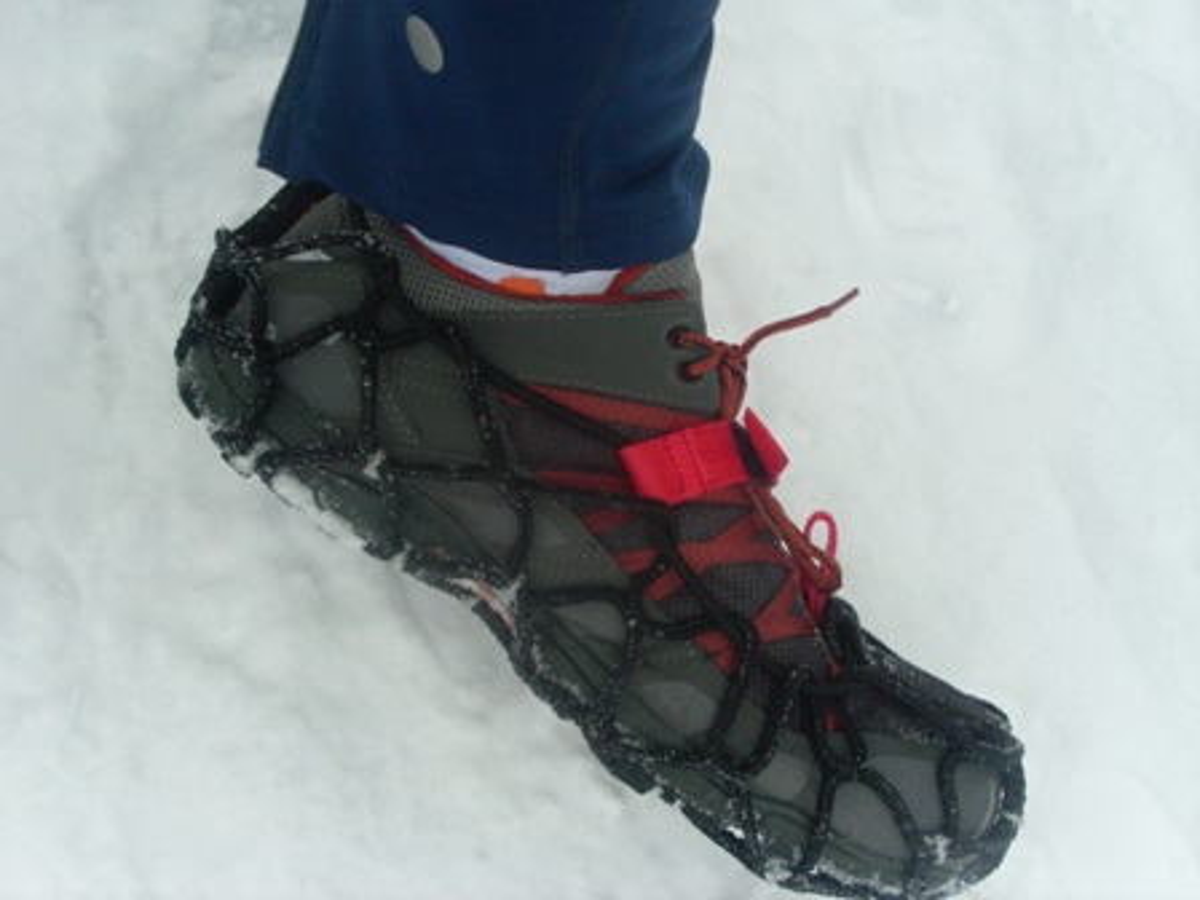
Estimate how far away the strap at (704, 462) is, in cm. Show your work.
Edge pixels: (634, 488), (778, 443)
Actual span ≈ 4.8 cm
Span in pixels = √((778 − 634)² + (488 − 443)²) = 151 px
Focal length ≈ 1320 px
Depth = focal length × actual span / span in pixels = 1320 × 4.8 / 151 = 42.0 cm
